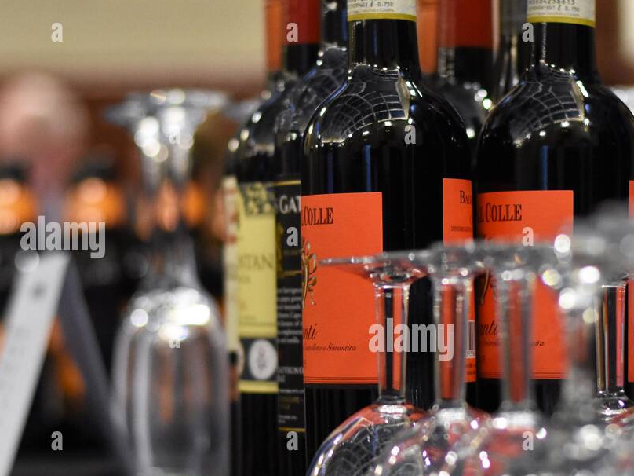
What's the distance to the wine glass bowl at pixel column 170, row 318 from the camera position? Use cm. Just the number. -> 102.9
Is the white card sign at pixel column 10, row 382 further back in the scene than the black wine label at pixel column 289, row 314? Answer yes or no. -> Yes
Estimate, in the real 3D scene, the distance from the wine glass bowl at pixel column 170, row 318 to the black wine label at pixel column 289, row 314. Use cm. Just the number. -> 23.2
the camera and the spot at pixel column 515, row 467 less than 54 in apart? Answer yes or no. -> Yes
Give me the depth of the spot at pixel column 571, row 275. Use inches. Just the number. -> 24.1
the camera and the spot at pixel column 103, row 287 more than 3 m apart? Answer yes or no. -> No
